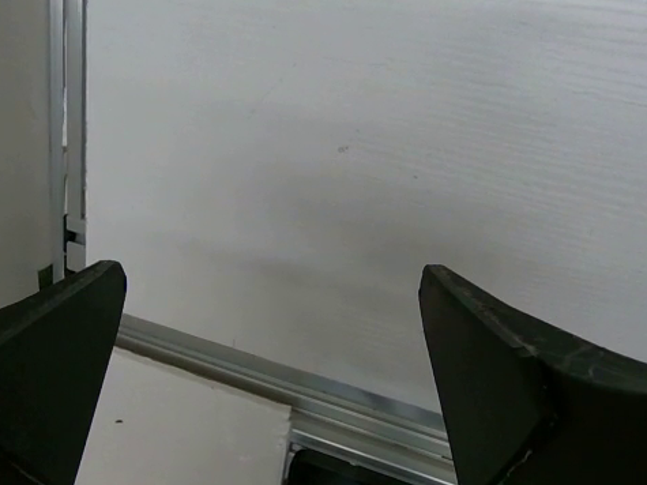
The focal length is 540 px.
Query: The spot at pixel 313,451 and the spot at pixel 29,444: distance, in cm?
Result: Approximately 25.9 centimeters.
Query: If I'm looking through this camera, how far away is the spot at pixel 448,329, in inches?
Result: That's 5.0 inches.
